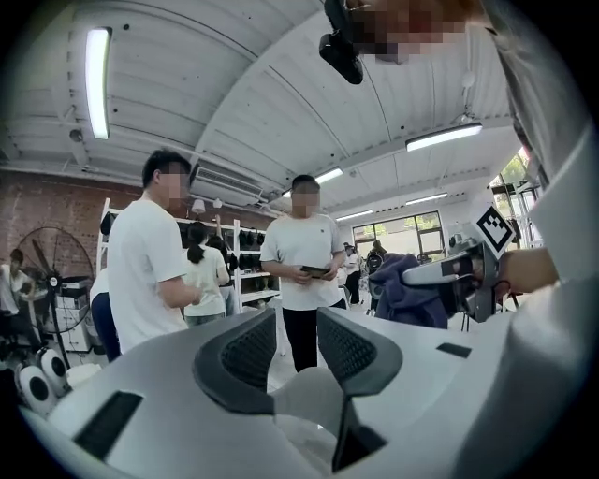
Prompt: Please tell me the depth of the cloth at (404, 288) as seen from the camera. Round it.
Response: 0.17 m

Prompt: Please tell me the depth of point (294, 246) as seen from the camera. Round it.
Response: 0.85 m

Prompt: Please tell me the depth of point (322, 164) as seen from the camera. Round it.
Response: 2.33 m

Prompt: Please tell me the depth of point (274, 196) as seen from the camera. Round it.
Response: 3.17 m

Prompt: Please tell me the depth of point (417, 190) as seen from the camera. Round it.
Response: 2.85 m

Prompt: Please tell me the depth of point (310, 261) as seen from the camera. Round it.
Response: 0.85 m

